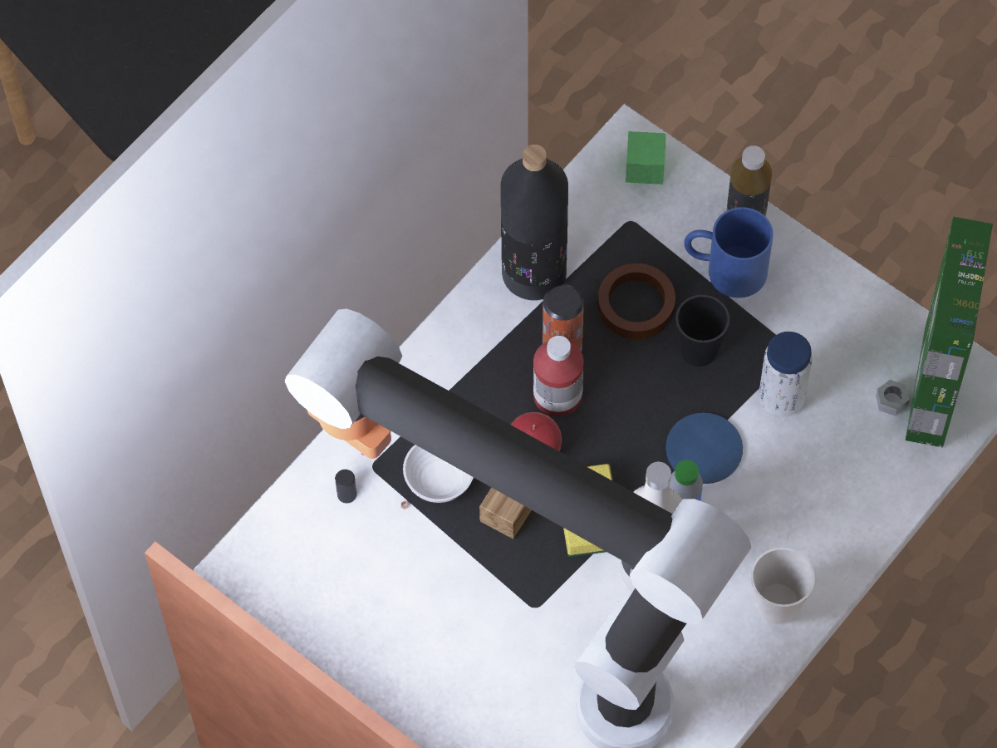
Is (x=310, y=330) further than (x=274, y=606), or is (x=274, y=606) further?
(x=310, y=330)

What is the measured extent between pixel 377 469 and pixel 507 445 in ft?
2.14

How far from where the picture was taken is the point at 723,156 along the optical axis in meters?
5.14

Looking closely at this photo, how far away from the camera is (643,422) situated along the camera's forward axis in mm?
4024

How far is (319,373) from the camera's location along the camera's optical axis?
3.42 m

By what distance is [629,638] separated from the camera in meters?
3.52

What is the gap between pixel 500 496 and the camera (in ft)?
12.87

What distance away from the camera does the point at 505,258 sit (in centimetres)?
404.7

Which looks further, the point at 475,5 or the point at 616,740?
the point at 475,5

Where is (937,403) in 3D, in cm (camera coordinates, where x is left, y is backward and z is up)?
(-56.3, -389.5, -3.8)

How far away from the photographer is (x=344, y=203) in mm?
4123

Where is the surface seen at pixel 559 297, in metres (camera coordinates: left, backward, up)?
(-0.080, -3.957, 0.100)

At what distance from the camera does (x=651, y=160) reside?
4.14 metres

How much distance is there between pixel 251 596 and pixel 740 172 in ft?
2.82

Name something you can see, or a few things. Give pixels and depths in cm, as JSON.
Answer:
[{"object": "nut", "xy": [896, 390], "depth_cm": 403.0}, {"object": "box", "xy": [949, 331], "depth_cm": 374.0}]

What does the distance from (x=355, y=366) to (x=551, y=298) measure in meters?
0.58

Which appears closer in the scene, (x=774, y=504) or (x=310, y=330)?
(x=774, y=504)

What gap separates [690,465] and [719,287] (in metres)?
0.34
